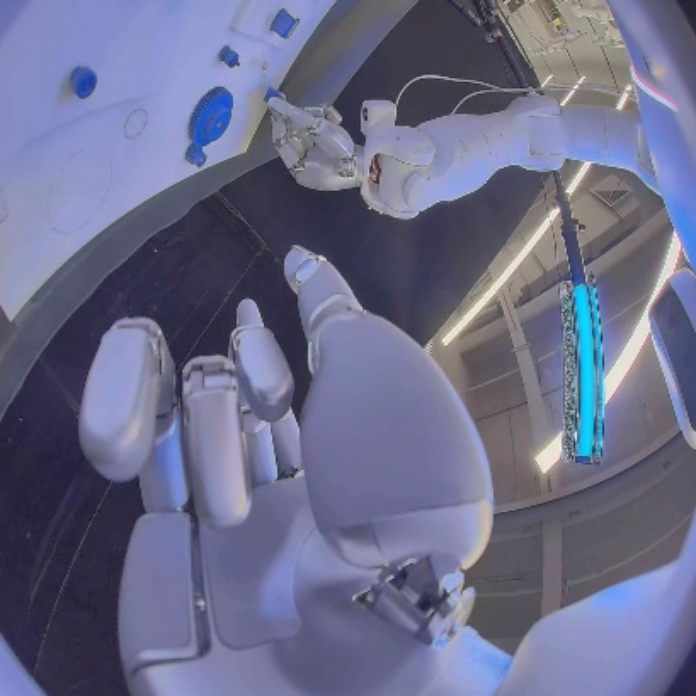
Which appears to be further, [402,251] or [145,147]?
[402,251]

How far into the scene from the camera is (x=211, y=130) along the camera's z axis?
6.89 inches

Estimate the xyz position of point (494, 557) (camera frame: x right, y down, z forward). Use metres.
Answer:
(1.262, 1.385, 1.426)

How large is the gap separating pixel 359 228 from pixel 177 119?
3.136 feet

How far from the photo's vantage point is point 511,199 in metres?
1.055

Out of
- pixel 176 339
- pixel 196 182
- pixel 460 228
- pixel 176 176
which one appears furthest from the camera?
pixel 460 228

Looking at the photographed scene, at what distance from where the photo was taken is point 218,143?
0.235m

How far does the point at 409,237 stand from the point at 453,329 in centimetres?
163.5

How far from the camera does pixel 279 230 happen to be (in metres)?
0.940

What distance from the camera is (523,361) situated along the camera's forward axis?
80.48 inches

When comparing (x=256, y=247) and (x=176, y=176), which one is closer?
(x=176, y=176)

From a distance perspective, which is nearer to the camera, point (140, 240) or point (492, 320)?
point (140, 240)

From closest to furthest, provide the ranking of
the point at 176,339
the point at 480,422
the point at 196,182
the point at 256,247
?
the point at 196,182 < the point at 176,339 < the point at 256,247 < the point at 480,422

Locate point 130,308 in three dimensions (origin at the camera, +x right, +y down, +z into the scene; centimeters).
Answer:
(-64.4, -9.0, 48.0)

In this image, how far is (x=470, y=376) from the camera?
271.4cm

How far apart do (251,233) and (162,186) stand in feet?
2.357

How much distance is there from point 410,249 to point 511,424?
2336 mm

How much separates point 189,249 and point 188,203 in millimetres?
474

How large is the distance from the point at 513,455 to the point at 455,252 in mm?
2162

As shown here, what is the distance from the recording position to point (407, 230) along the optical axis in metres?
1.075

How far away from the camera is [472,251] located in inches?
46.46

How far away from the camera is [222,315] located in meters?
0.743

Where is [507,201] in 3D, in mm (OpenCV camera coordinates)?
(945, -655, 1058)
